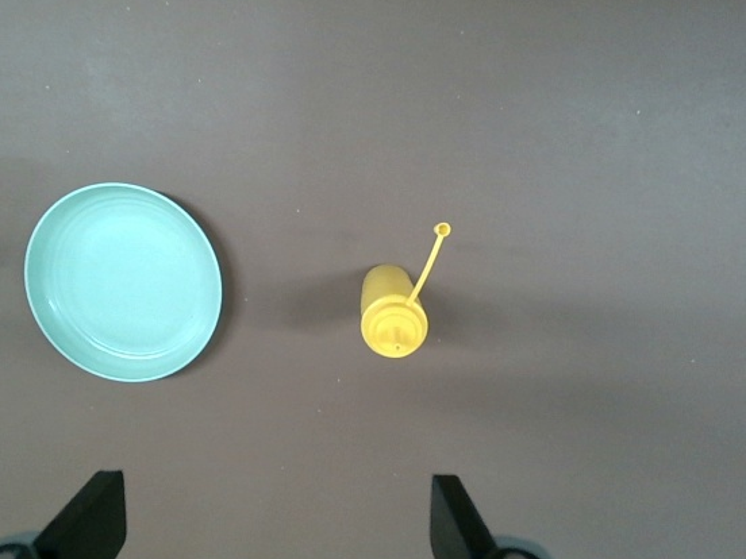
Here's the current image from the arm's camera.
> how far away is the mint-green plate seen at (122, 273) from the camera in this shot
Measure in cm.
About 52.6 cm.
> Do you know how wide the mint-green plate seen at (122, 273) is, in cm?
About 19.9 cm.
